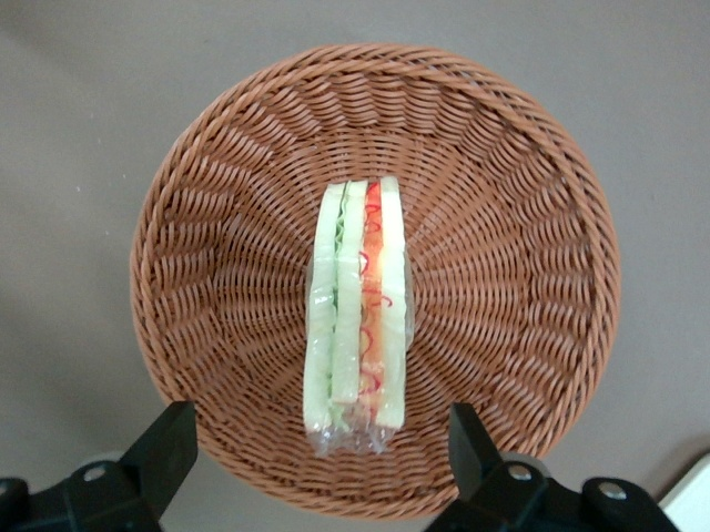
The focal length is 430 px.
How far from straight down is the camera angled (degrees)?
9°
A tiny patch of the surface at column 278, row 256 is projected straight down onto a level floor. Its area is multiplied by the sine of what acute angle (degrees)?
86°
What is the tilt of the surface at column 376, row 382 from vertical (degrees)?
57°
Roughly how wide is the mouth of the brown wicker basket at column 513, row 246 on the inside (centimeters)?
27 cm
